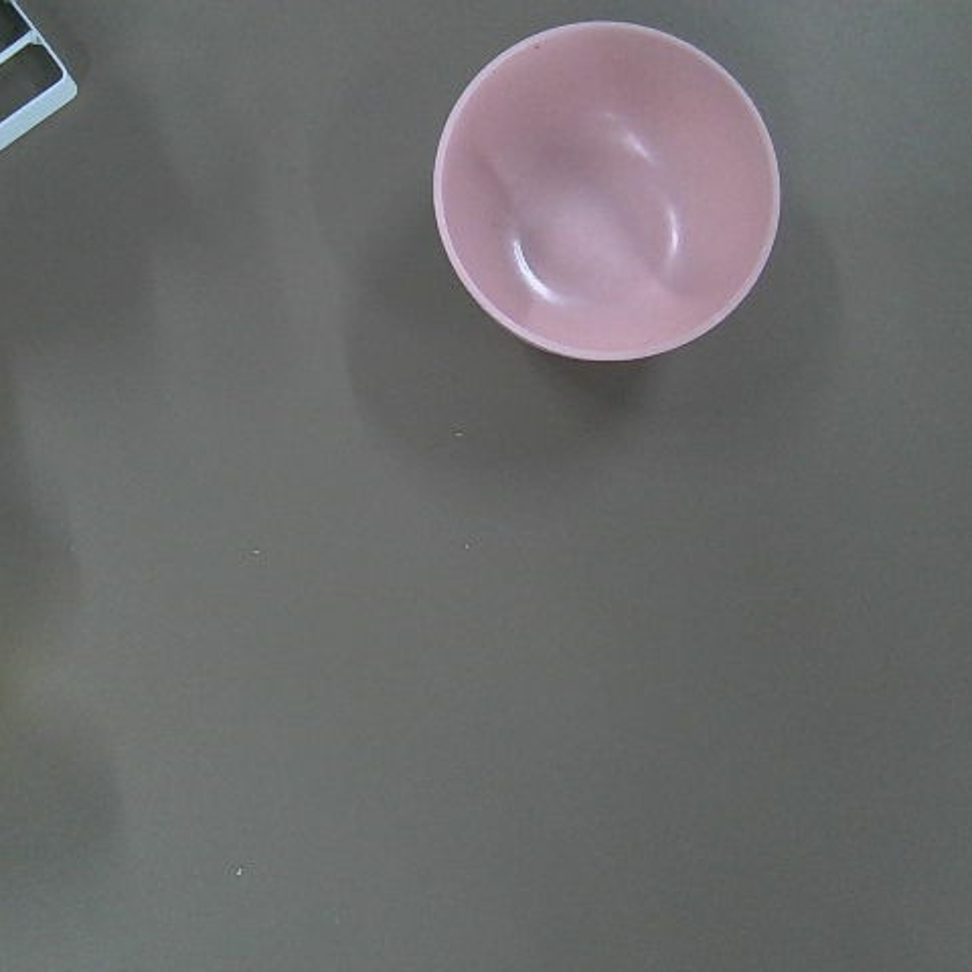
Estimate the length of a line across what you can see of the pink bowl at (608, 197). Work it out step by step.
True size: about 13.4 cm
Opposite edges: (434, 191), (778, 191)
Size in the image = 778 - 434 = 344 px
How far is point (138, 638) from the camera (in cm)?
39.8
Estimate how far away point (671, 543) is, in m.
0.406
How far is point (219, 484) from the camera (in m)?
0.404
